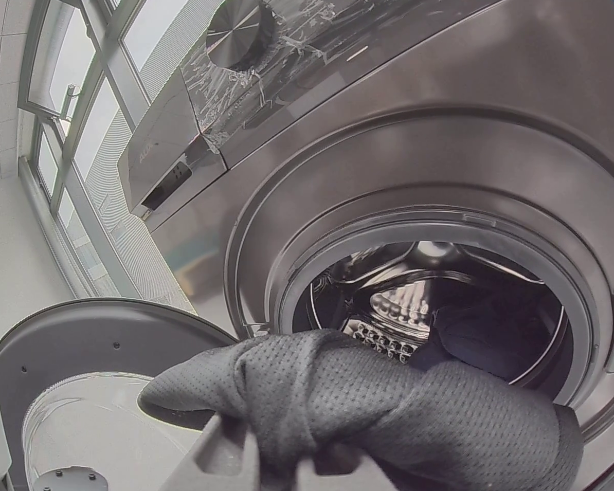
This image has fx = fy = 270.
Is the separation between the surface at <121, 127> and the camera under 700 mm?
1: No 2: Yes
1
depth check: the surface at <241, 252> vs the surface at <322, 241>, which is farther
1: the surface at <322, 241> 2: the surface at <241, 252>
2
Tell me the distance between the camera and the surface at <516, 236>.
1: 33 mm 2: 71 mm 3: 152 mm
3
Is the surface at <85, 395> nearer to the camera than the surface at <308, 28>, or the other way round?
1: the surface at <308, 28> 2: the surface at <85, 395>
1
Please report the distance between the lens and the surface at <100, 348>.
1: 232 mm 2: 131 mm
1
